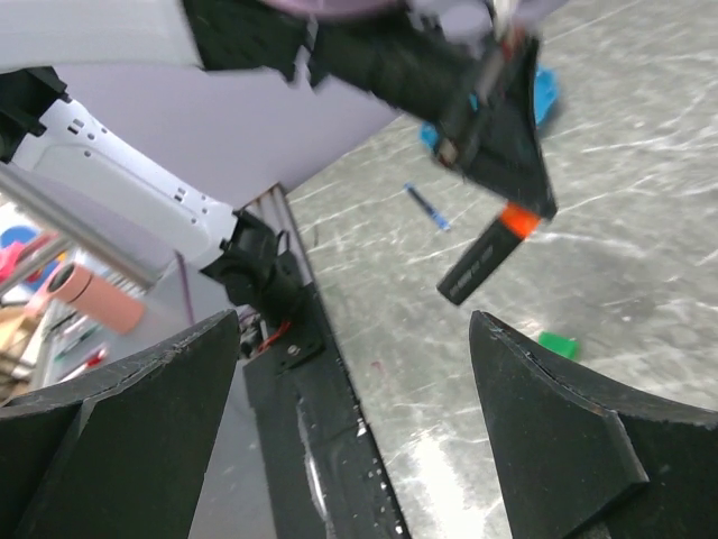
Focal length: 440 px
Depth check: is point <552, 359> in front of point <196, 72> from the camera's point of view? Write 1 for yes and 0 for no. 1
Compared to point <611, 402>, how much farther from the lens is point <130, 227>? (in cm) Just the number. 68.7
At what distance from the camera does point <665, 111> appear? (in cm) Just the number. 49.8
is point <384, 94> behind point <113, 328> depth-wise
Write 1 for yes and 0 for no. 0
